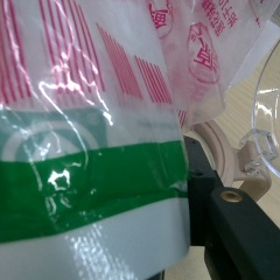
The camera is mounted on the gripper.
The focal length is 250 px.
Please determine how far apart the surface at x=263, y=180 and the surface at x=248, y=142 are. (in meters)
0.024 meters

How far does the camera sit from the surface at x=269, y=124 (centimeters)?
12.7 centimeters

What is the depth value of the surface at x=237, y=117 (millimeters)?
290 millimeters

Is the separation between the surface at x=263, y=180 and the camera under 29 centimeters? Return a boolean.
True

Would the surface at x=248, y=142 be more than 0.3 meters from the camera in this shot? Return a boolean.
False

